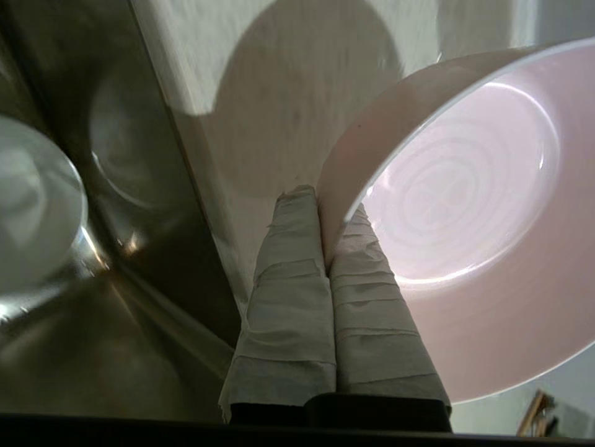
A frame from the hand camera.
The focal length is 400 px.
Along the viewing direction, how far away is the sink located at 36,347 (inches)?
~12.2 in
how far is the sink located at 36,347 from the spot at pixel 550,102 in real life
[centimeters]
~37.4 cm
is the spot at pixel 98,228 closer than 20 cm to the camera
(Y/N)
N
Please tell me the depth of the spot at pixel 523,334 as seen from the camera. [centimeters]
~19.1 cm
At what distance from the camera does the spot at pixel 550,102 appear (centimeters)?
~16.3 cm
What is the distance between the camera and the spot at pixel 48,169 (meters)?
~0.306 m
